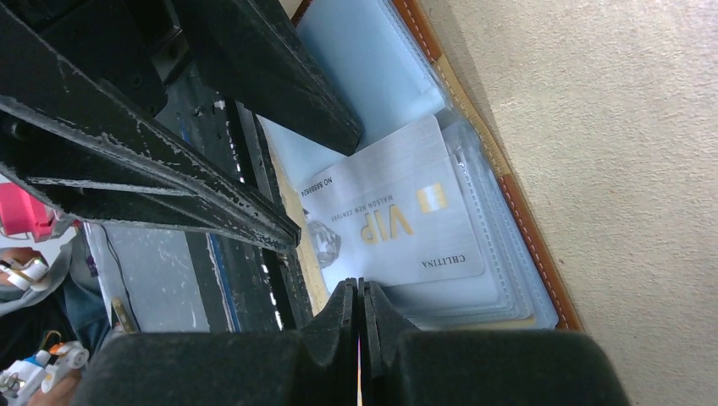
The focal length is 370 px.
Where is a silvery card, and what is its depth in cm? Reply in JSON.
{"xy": [384, 207], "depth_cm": 14.0}
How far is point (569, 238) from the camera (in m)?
0.111
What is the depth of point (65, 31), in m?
0.106
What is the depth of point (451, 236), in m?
0.122
